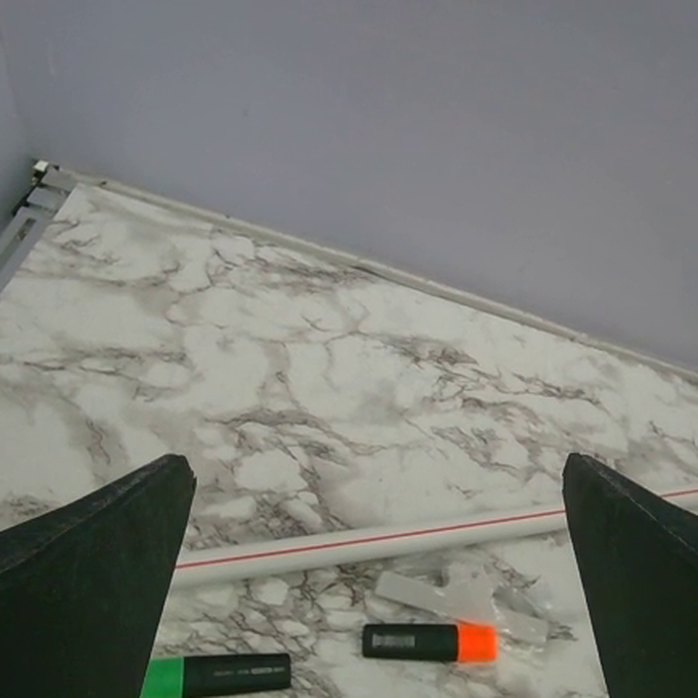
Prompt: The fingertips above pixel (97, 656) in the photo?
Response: Yes

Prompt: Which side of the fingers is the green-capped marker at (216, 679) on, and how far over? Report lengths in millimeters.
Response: left by 121

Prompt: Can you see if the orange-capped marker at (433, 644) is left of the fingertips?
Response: No

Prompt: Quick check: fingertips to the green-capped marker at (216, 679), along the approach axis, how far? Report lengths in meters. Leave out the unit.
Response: 0.040

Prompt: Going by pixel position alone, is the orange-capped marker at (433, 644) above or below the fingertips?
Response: Below

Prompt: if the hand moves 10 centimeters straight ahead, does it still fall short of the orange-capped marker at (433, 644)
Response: No

